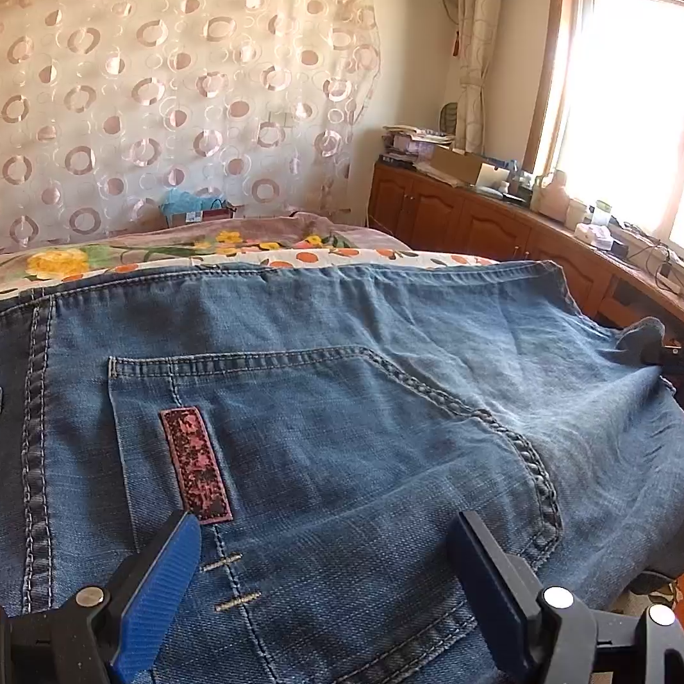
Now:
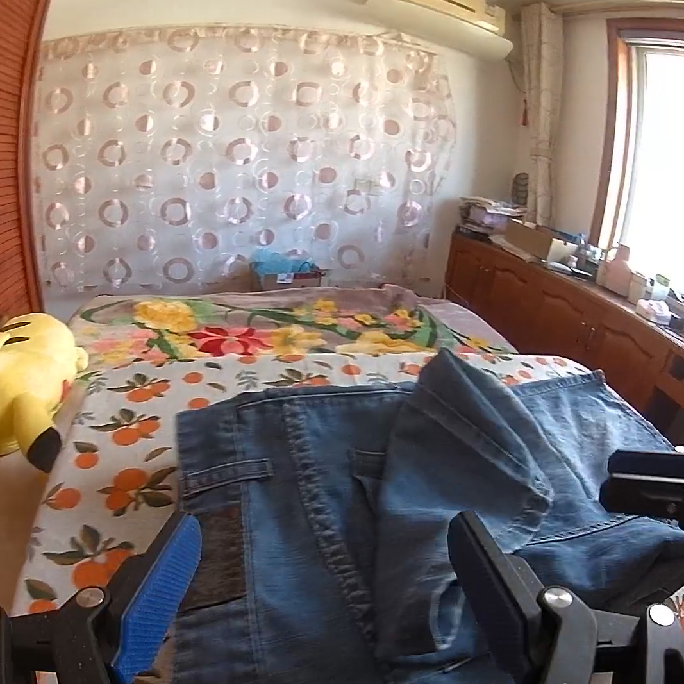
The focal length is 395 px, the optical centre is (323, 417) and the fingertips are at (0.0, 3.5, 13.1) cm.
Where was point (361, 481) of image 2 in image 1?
[115, 406]
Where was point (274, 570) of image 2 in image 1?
out of view
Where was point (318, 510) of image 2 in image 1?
[35, 461]
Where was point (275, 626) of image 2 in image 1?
out of view
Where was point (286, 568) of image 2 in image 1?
out of view
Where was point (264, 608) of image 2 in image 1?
out of view
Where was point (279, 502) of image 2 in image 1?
[2, 451]
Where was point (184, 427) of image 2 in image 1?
out of view
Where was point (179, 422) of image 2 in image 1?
out of view
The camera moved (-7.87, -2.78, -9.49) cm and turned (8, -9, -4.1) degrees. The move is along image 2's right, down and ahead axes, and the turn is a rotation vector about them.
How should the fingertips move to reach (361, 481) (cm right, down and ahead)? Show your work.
Match in image 1: (115, 406)
Lens distortion: too large to triangulate
Depth by eye ≈ 22.9 cm
Right of the camera = (x - centre x) × depth / focal length = (361 - 323) × 22.9 / 395 = 2.2 cm
Down from the camera = (y - centre y) × depth / focal length = (481 - 417) × 22.9 / 395 = 3.7 cm
From the fingertips = (right, down, depth) - fingertips = (2.2, 3.7, 22.9) - (0.0, 3.5, 13.1) = (2.2, 0.2, 9.8) cm
If I closed now, would that point be between the fingertips? no
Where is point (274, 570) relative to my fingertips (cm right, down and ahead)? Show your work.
Match in image 1: out of view, so can't triangulate
Depth by eye ≈ 18.0 cm
Right of the camera ≈ -2.4 cm
Down from the camera ≈ 7.4 cm
From the fingertips = (right, down, depth) - fingertips = (-2.4, 7.4, 18.0) - (0.0, 3.5, 13.1) = (-2.4, 3.9, 4.9) cm
If I closed now, would that point be between the fingertips? no
